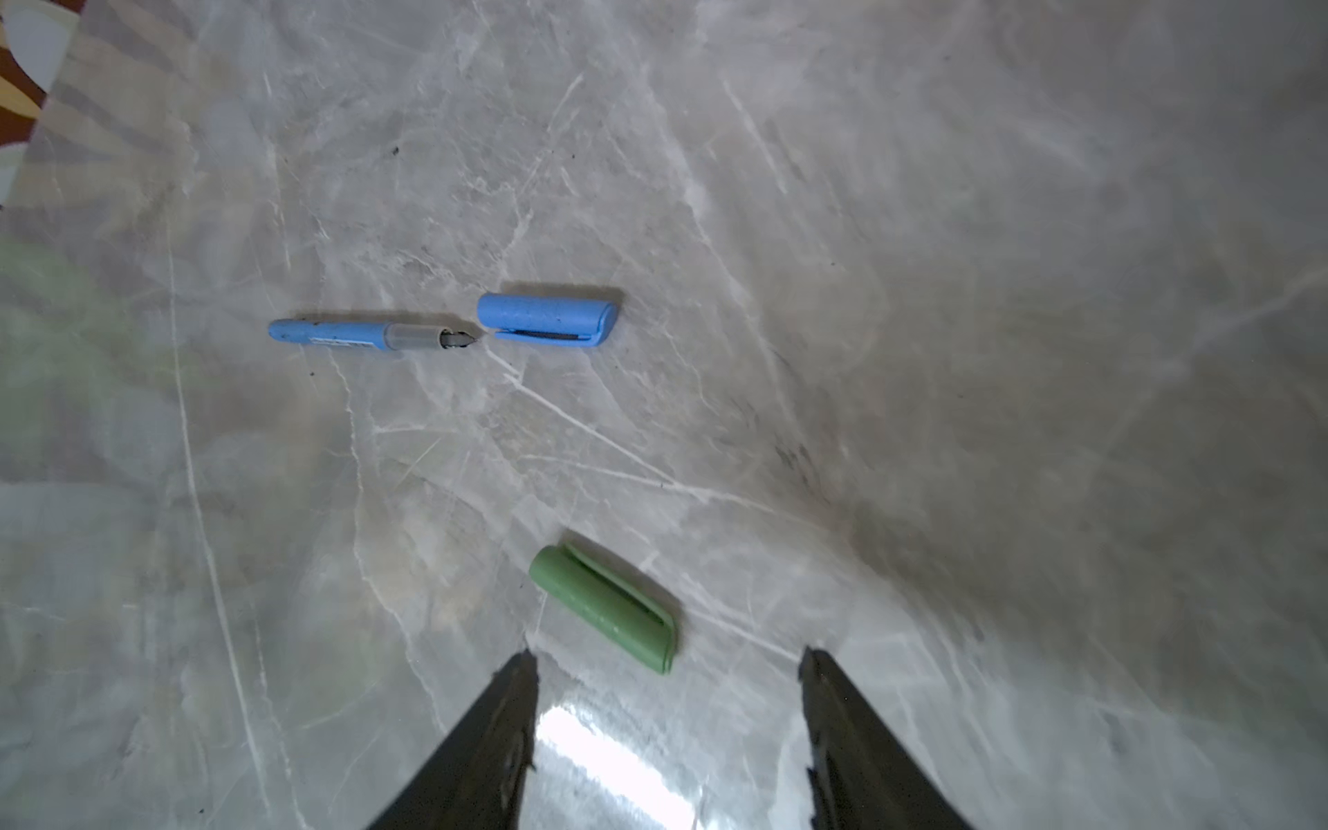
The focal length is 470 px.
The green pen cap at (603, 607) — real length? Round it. About 6 cm
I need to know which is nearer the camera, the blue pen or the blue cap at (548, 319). The blue cap
